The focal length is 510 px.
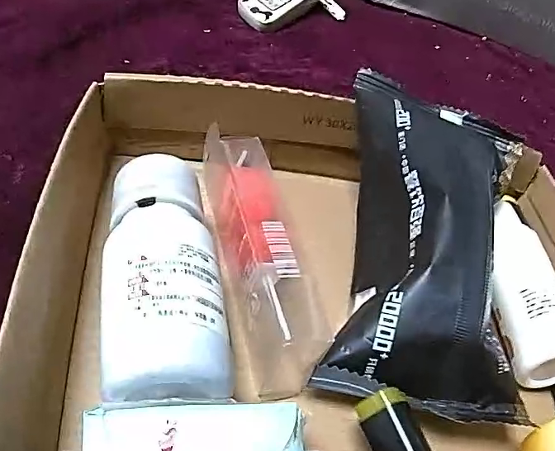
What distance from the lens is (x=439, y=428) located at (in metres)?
0.15

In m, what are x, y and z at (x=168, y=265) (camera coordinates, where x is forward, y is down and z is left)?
(0.126, 0.010, 0.028)

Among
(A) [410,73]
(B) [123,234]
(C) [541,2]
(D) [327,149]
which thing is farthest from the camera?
(C) [541,2]

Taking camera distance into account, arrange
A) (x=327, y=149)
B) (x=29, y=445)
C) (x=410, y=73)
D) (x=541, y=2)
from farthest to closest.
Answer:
(x=541, y=2)
(x=410, y=73)
(x=327, y=149)
(x=29, y=445)

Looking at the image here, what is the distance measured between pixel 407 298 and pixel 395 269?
14 millimetres

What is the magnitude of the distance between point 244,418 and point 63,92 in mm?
179

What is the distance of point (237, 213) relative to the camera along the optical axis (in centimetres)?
15.8

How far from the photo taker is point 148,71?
9.74 inches

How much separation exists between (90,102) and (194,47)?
0.418 feet

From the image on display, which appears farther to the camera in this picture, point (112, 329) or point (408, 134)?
point (408, 134)

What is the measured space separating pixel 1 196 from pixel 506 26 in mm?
446

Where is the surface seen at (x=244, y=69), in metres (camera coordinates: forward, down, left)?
(0.272, -0.087, 0.015)

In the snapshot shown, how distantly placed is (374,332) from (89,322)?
8.4 centimetres

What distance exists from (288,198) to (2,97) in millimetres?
135

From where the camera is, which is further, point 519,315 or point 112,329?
point 519,315

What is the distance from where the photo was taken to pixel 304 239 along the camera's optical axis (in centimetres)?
18.6

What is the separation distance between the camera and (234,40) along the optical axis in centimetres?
29.4

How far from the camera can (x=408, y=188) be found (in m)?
0.16

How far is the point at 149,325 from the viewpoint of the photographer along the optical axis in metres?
0.11

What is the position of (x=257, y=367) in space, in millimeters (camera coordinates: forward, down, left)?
(144, 41, 6)

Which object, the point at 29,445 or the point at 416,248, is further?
the point at 416,248

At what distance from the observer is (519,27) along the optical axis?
41.8 centimetres

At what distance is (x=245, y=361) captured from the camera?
146mm
